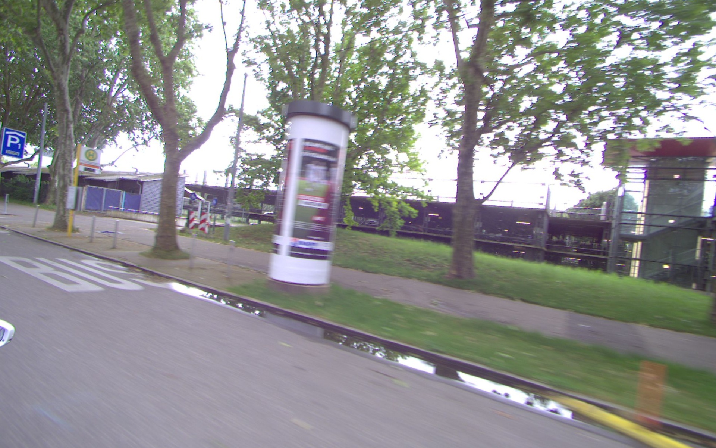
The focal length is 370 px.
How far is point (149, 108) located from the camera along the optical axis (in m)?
11.1

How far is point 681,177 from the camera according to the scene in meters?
25.1

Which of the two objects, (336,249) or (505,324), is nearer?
(505,324)

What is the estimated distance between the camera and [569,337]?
759cm

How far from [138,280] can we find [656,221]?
3103 cm

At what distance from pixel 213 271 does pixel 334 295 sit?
3.90 metres

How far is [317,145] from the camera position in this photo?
8.06 m

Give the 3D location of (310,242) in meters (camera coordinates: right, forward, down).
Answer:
(-1.08, 8.12, 0.17)

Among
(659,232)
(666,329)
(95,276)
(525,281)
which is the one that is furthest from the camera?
(659,232)

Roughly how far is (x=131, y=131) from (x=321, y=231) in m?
40.2

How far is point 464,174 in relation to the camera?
1348 cm

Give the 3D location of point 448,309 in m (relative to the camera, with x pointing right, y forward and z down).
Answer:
(2.16, 8.95, 1.76)

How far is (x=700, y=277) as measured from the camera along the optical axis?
2314 cm

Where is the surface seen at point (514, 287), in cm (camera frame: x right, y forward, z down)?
(529, 1257, 174)

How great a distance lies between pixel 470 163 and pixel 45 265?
1269 centimetres

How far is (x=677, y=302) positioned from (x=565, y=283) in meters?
3.38

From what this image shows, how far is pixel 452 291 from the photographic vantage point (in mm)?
11710

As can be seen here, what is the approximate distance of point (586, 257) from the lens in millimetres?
36870

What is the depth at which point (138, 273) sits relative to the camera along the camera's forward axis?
9038 millimetres

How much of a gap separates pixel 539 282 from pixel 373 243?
29.7ft

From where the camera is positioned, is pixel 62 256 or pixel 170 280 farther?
pixel 62 256

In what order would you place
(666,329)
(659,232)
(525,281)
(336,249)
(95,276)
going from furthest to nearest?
(659,232), (336,249), (525,281), (666,329), (95,276)

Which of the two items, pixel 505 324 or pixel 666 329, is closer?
pixel 505 324
